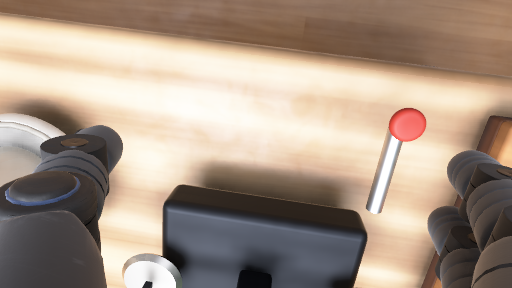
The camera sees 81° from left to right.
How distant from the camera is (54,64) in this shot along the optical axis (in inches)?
11.02

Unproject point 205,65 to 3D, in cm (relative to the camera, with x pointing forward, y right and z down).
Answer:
(26.7, -4.5, -6.9)

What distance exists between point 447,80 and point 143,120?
0.273 metres

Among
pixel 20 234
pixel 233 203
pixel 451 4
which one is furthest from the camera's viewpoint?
pixel 451 4

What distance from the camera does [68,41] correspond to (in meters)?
0.271

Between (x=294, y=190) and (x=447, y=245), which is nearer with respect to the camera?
(x=447, y=245)

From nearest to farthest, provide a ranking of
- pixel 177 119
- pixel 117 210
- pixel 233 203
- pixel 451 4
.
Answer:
pixel 233 203 → pixel 177 119 → pixel 117 210 → pixel 451 4

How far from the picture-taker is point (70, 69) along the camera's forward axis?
280 mm

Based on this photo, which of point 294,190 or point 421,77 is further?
point 294,190

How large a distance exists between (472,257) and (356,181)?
178 millimetres

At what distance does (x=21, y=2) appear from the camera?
1000 mm

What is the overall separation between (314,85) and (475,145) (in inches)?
6.01

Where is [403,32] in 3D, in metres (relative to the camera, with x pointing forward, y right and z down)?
(0.919, 0.449, -0.339)

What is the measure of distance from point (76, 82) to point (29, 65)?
0.046m

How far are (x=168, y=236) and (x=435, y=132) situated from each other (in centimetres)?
24.9

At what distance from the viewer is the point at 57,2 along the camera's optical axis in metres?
0.989

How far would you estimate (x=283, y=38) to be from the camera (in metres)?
0.958

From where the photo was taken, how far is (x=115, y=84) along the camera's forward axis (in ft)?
0.921

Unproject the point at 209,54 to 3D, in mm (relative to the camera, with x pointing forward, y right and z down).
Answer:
(264, -41, -78)

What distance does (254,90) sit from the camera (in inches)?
10.63

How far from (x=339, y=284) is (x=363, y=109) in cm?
15.1

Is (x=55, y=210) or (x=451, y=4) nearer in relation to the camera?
(x=55, y=210)

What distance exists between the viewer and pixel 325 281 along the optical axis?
0.831 ft
